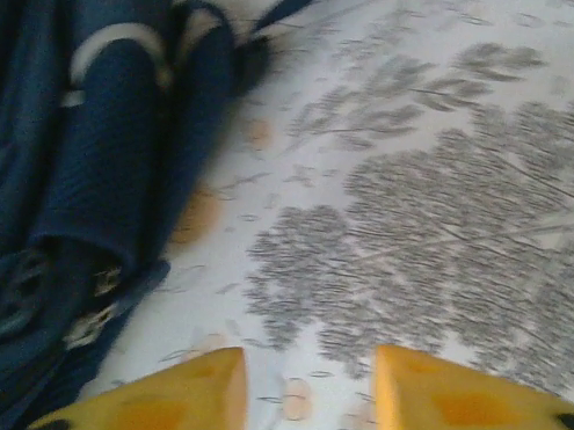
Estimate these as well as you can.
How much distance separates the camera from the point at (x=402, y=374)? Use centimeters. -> 7.6 cm
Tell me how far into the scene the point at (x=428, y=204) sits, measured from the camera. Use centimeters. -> 17.1 cm
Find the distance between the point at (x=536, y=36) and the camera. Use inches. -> 6.7 in
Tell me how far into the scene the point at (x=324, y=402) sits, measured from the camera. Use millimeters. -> 169 mm
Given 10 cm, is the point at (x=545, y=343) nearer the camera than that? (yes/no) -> No
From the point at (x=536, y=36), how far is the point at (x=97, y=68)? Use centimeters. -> 17.2 cm
